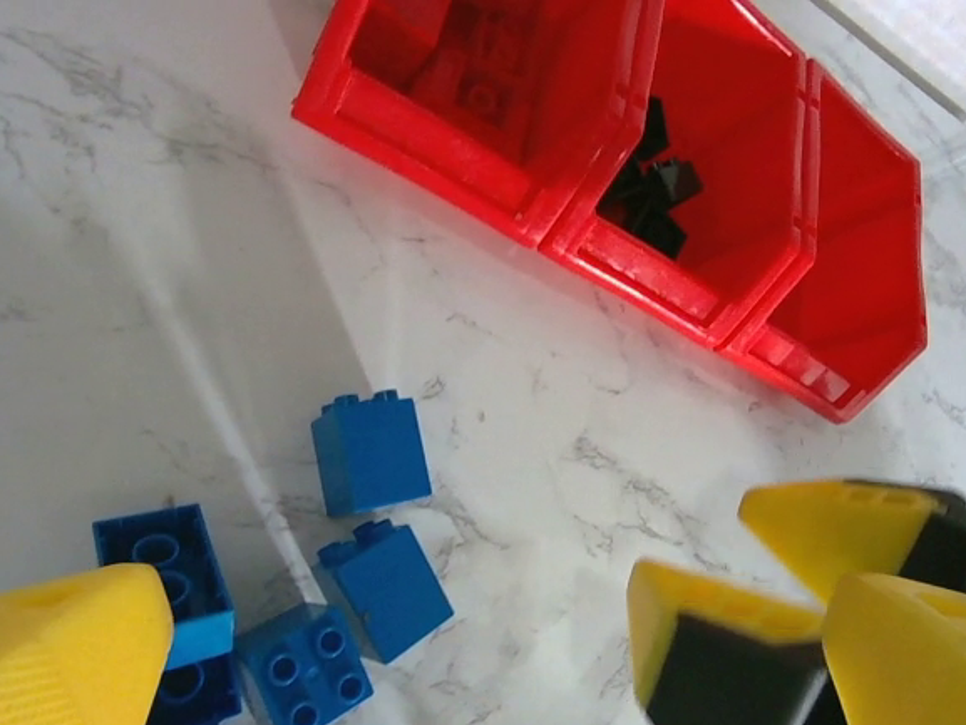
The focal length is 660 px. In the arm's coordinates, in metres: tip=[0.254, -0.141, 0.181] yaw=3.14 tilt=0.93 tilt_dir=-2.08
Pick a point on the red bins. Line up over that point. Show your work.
Red bins: at (459, 159)
Spot straight below the gripper: (237, 583)
Offset right in the image: about 0.063 m
Offset up in the image: about 0.174 m
Image right, in the arm's axes = (cos(yaw), sin(yaw)) = (cos(3.14), sin(3.14)) = (-1.000, 0.002)
Image up, in the arm's axes = (-sin(yaw), cos(yaw)) = (-0.002, -1.000)
Move = offset right * image right + offset up * image up = 0.063 * (-1.000, 0.002) + 0.174 * (-0.002, -1.000) = (-0.063, -0.174) m
Target = tip + move = (0.254, -0.141) + (-0.063, -0.174) = (0.191, -0.315) m
Distance to move = sqrt((-0.063)^2 + (-0.174)^2) = 0.185 m
Lined up before the move (within 0.02 m)? 0.185 >= 0.02, so no
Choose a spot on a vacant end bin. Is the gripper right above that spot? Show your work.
Vacant end bin: at (844, 285)
Spot straight below the gripper: (237, 583)
Offset right in the image: about 0.356 m
Offset up in the image: about 0.192 m
Image right, in the arm's axes = (cos(yaw), sin(yaw)) = (cos(3.14), sin(3.14)) = (-1.000, 0.002)
Image up, in the arm's axes = (-sin(yaw), cos(yaw)) = (-0.002, -1.000)
Move = offset right * image right + offset up * image up = 0.356 * (-1.000, 0.002) + 0.192 * (-0.002, -1.000) = (-0.356, -0.191) m
Target = tip + move = (0.254, -0.141) + (-0.356, -0.191) = (-0.102, -0.332) m
Distance to move = sqrt((-0.356)^2 + (-0.191)^2) = 0.404 m
Lined up (within 0.02 m)? 0.404 >= 0.02, so no
